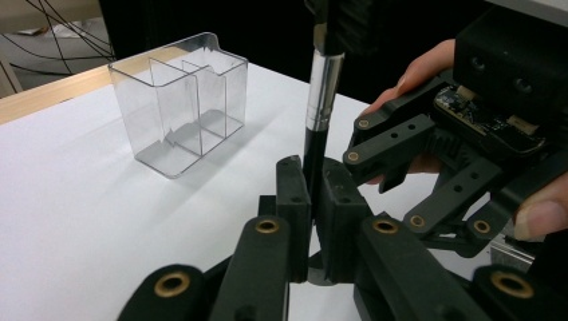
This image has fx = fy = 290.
Any white worktop in view? -> Yes
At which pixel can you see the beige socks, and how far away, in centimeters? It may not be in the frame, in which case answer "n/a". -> n/a
Order the spot at pixel (91, 245) and the spot at pixel (154, 195) by distance to the camera: which is closest? -> spot at pixel (91, 245)
Find the distance between the spot at pixel (429, 99) and the camera. Use centimeters. Leave out the unit. -> 15.0
